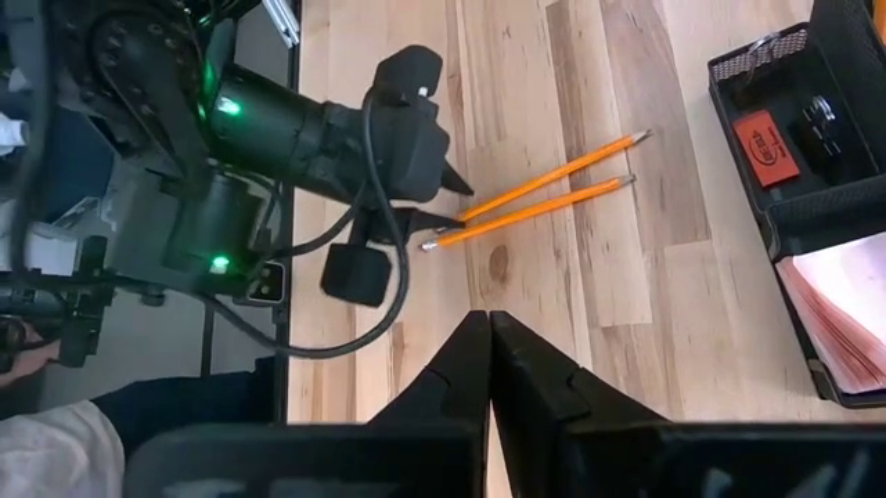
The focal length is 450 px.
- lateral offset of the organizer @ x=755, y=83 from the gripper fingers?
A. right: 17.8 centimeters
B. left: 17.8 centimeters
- A
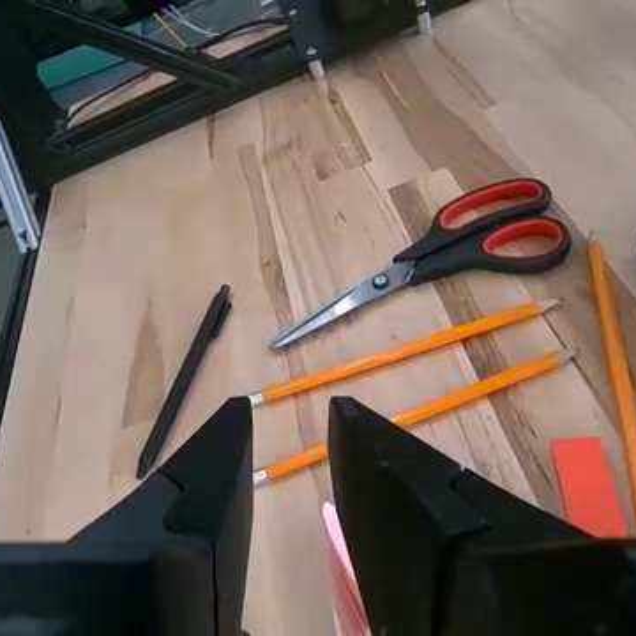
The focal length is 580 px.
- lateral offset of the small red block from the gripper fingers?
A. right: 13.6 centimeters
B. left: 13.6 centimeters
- A
